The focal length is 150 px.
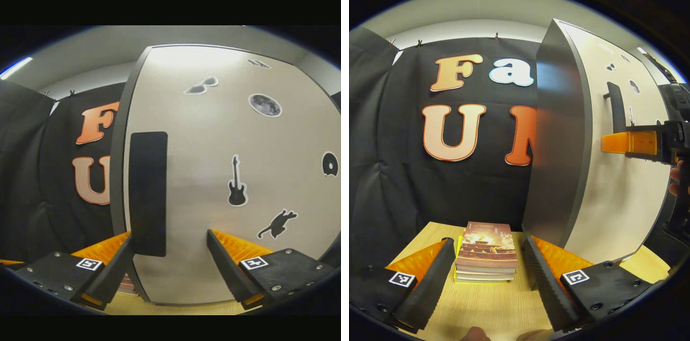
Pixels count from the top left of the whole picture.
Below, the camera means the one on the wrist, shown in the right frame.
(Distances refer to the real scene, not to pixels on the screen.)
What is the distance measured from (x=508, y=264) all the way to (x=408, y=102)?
3.018ft

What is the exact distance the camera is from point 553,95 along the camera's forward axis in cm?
36.8

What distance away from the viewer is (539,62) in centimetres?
46.5

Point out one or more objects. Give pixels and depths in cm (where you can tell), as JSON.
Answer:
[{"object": "handle", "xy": [615, 107]}, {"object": "wooden desk", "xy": [478, 308]}, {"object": "cabinet door", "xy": [611, 189], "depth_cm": 26.1}]

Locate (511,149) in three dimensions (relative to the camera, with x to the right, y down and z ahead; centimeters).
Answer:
(-3.7, -11.0, 70.4)

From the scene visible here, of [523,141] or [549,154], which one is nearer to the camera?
[549,154]

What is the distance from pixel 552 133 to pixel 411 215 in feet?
2.91

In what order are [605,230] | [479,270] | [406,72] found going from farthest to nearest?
[406,72]
[479,270]
[605,230]

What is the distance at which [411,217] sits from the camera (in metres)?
0.70

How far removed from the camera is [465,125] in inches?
25.88

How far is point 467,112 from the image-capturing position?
0.65 meters

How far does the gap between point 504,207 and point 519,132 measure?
42.1cm

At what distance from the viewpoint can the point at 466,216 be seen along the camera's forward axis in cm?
73.2

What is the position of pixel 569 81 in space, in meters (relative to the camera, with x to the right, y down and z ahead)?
(0.121, -0.215, 0.267)

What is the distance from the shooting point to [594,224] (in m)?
0.27

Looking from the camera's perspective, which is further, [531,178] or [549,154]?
[531,178]

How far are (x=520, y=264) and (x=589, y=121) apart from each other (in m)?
0.57

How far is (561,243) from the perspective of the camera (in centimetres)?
26.7
